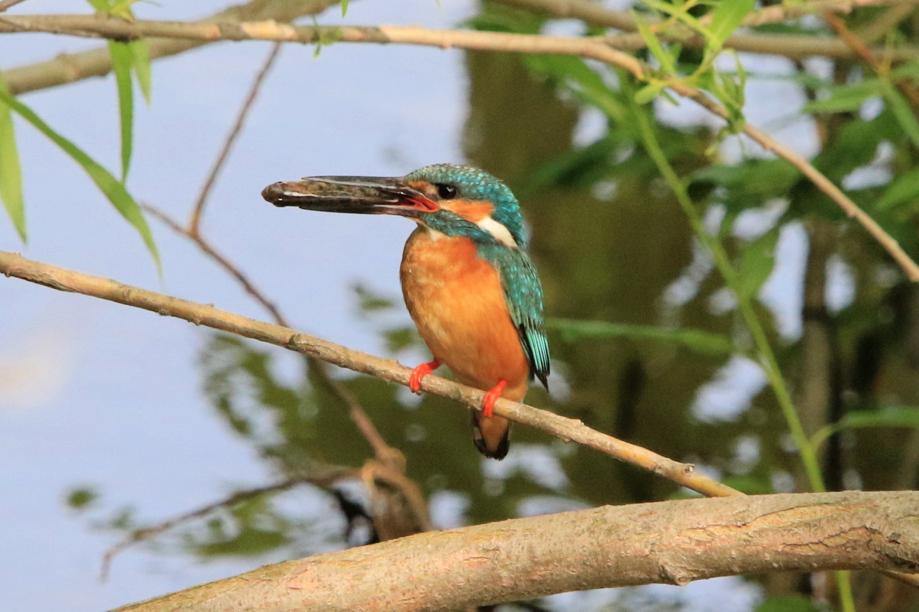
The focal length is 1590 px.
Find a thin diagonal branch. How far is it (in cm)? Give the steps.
Pixel: (279, 320)
Opposite edges: (147, 204), (402, 467)
Span in the image = √((402 - 147)² + (467 - 204)²) = 366 px
Physical span ≈ 18.8 cm
Distance = focal length · physical span / span in the image = 1590 · 18.8 / 366 = 81.7 cm
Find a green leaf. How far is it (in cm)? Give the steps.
Pixel: (643, 334)
Opposite edges: (546, 325), (733, 345)
Span in the image = √((733 - 546)² + (345 - 325)²) = 188 px
Physical span ≈ 8.7 cm
Distance = focal length · physical span / span in the image = 1590 · 8.7 / 188 = 73.6 cm
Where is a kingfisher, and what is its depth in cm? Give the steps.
Pixel: (455, 277)
Opposite edges: (388, 178), (526, 387)
Span in the image = √((526 - 388)² + (387 - 178)²) = 250 px
Physical span ≈ 11.3 cm
Distance = focal length · physical span / span in the image = 1590 · 11.3 / 250 = 71.9 cm
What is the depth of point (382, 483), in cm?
80.8
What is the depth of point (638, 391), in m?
1.028
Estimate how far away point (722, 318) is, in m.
1.068
